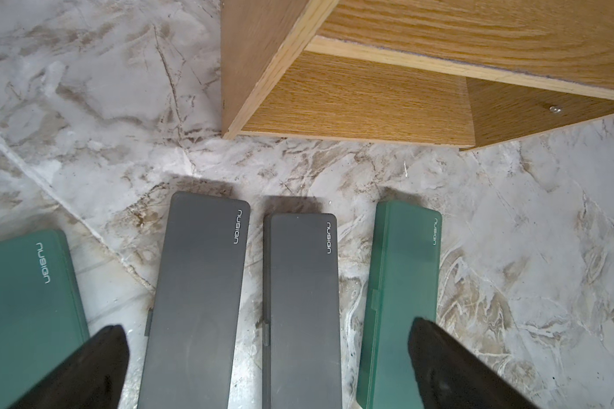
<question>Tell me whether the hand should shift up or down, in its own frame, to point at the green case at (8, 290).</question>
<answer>down</answer>
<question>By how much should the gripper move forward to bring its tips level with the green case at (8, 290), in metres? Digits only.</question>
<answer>0.081</answer>
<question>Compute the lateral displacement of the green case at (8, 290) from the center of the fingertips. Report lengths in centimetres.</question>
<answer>left by 17.7</answer>
